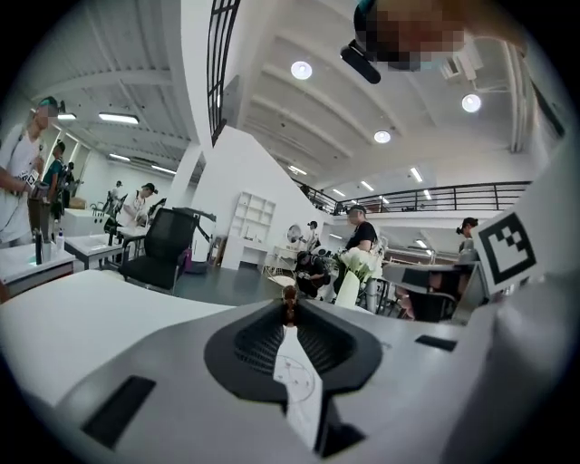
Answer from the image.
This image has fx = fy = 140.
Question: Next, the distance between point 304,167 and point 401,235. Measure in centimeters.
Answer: ~757.3 cm

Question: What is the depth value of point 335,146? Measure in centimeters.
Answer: ~648.1 cm

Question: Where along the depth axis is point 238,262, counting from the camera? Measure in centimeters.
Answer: ~319.5 cm

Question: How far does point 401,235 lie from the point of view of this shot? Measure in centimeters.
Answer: ~512.1 cm

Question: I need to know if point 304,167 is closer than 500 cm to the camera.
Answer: no

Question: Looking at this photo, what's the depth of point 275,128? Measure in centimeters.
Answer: ~623.1 cm

